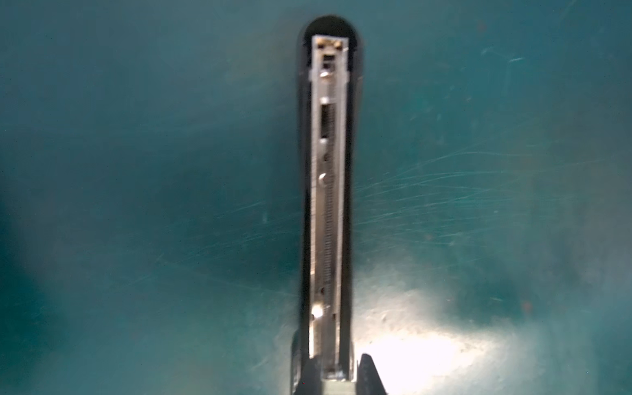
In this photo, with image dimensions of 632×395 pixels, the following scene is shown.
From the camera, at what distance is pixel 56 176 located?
5.79 inches

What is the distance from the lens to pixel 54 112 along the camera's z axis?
0.146m

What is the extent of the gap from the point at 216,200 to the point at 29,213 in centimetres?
9.1

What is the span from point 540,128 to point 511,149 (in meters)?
0.019

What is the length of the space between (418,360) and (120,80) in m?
0.203

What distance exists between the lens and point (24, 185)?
0.148m

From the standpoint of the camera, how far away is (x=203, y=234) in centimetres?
14.5

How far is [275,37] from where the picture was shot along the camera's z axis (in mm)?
140

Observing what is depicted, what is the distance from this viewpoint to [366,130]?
13.9cm

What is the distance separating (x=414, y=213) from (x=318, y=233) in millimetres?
52

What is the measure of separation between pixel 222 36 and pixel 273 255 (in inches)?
4.15

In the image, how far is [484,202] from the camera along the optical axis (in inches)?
5.44

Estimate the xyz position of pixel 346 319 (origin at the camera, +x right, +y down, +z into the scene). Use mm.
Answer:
(16, 58, 137)

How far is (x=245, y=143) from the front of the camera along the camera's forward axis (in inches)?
5.61

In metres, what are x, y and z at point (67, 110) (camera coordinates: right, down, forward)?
(-0.120, -0.040, 0.146)

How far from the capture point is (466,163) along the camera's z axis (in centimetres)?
13.8

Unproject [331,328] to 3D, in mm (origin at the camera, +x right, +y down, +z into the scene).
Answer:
(8, 59, 131)

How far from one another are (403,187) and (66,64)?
17.5 centimetres
